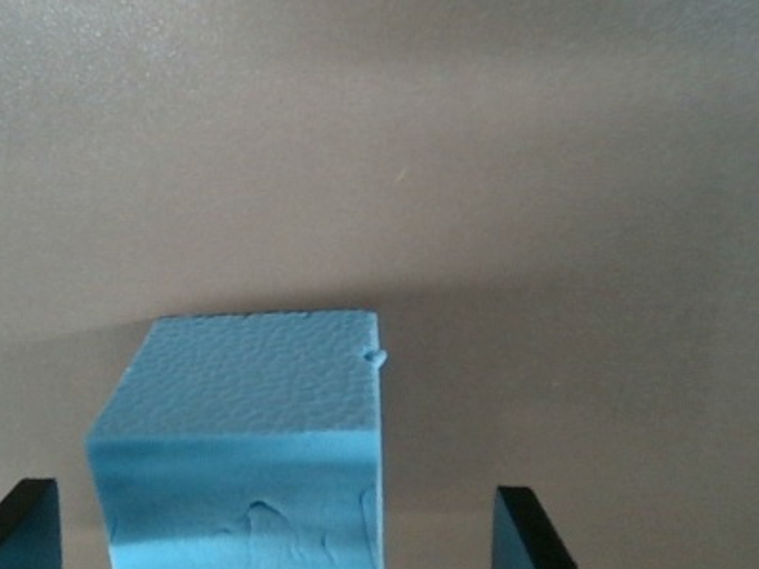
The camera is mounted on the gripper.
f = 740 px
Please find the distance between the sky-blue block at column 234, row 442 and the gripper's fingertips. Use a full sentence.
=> The gap from the gripper tips to the sky-blue block at column 234, row 442 is around 39 millimeters.
